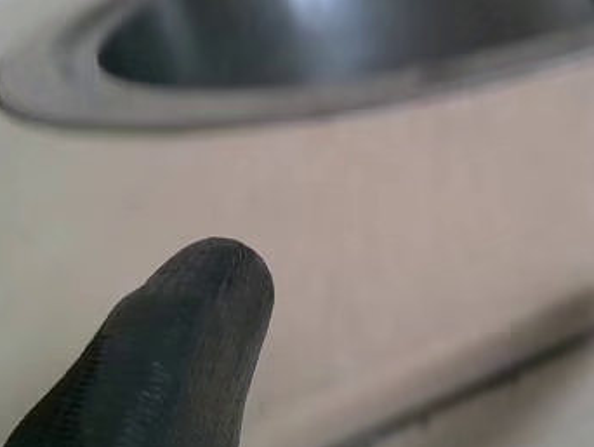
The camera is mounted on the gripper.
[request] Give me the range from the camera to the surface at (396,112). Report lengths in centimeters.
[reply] 18.3 centimeters.
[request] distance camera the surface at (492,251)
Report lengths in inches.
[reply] 4.7 inches.
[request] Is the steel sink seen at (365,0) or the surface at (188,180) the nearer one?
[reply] The surface at (188,180).
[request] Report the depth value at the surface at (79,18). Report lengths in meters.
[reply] 0.428 meters.
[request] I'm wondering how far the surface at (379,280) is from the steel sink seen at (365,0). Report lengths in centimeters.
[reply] 46.2 centimeters.
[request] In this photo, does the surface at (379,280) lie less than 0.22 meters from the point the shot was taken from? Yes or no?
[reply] Yes.
